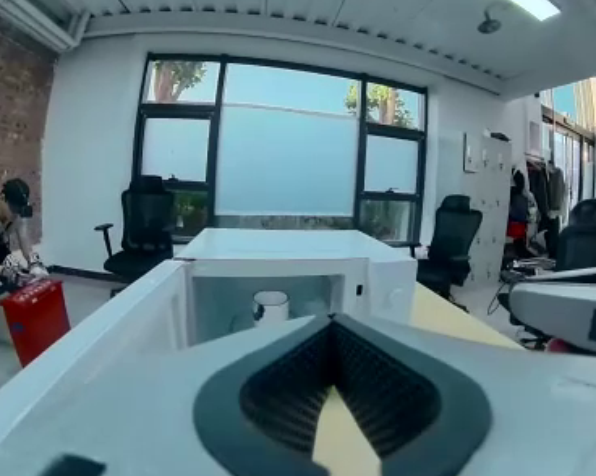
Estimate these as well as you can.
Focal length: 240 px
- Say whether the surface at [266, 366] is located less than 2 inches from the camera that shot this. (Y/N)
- N.
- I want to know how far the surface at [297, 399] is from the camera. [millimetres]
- 94 millimetres.
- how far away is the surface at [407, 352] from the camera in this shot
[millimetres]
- 82 millimetres.
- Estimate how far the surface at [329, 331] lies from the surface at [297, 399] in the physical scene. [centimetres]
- 3.2 centimetres.
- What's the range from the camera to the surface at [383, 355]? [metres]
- 0.084 metres.
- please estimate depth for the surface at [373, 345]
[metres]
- 0.089 metres.
